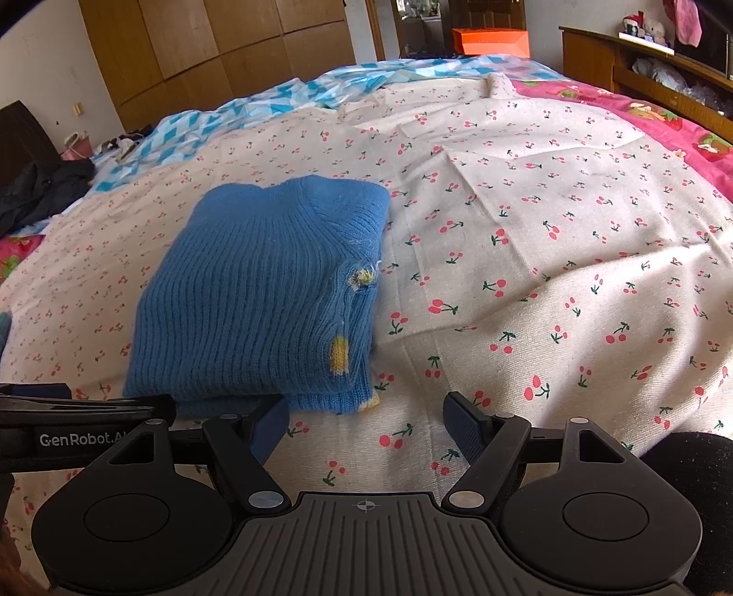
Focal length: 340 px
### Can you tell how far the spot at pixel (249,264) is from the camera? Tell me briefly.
The spot at pixel (249,264) sits about 20.8 centimetres away.

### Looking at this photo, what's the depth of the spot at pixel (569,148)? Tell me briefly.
Looks like 31.0 centimetres.

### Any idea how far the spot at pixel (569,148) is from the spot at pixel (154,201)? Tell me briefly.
Around 58.2 centimetres, point to point.

